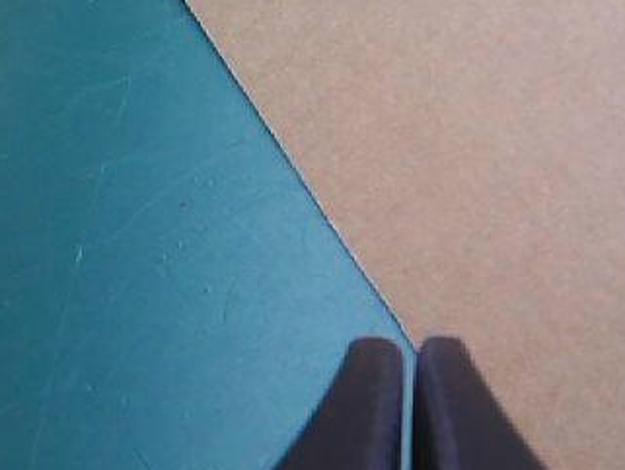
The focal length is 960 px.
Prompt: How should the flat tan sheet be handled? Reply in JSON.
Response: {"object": "flat tan sheet", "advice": "Grip it gently by the edge and avoid bending or creasing it."}

Prompt: what depth is the surface at (314, 178) at
Roughly is fine. Use a full sentence.
Response: The estimated depth of the surface at (314, 178) from the camera is 0.25 meters.

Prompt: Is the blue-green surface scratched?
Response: Yes, it has faint scratches and small marks.

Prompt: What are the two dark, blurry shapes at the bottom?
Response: They are most likely the gripper's fingers.

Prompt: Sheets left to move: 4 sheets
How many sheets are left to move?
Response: 4 sheets

Prompt: Range to the teal-green cover seen at (10, 221)? Roughly is fine. Use a full sentence.
Response: The image puts the teal-green cover seen at (10, 221) at a depth of 0.25 meters.

